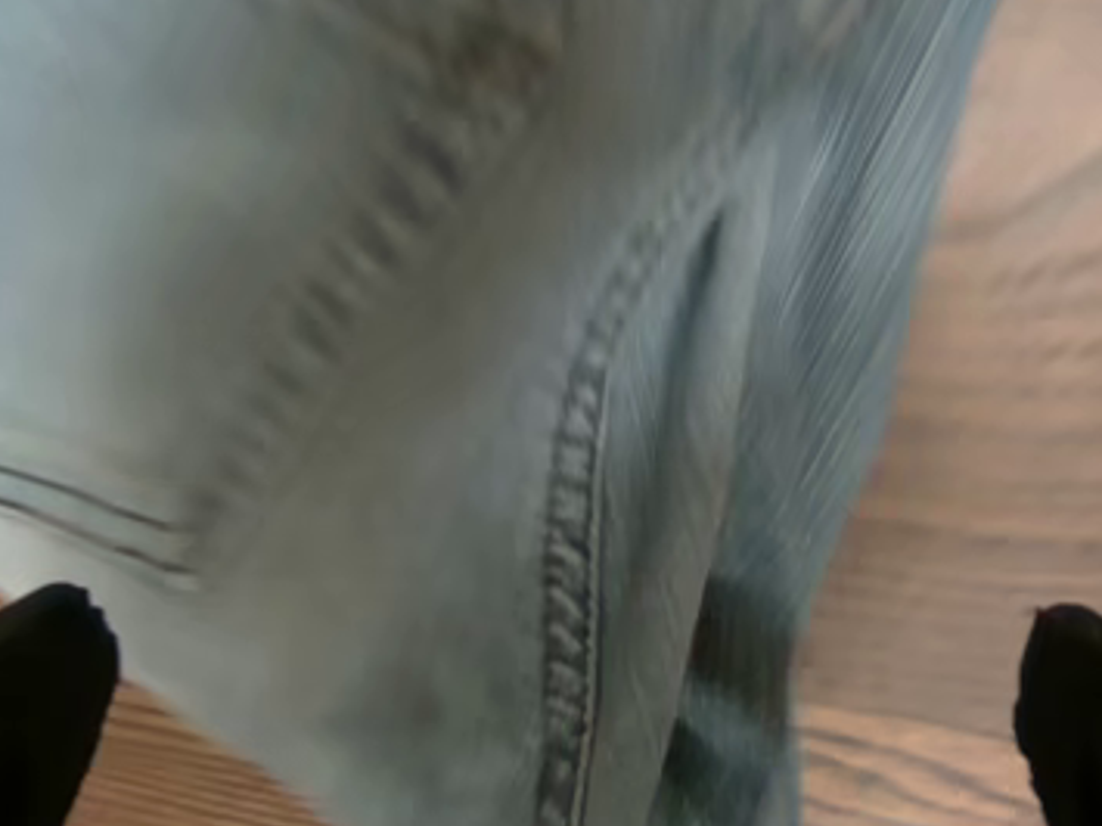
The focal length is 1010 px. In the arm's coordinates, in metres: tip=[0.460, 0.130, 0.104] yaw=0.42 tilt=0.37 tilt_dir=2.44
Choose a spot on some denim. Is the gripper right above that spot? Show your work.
Denim: at (349, 190)
Spot straight below the gripper: (649, 392)
Offset right in the picture ≈ -0.061 m
Offset up in the picture ≈ 0.038 m
Picture right, in the arm's axes = (cos(yaw), sin(yaw)) = (cos(0.42), sin(0.42)) = (0.913, 0.408)
Picture up, in the arm's axes = (-sin(yaw), cos(yaw)) = (-0.408, 0.913)
Move = offset right × picture right + offset up × picture up = -0.061 × (0.913, 0.408) + 0.038 × (-0.408, 0.913) = (-0.071, 0.010) m
New position = tip + move = (0.460, 0.130) + (-0.071, 0.010) = (0.389, 0.140) m
Distance to move = √((-0.071)² + 0.010²) = 0.072 m
Lined up (within 0.02 m)? 0.072 ≥ 0.02, so no
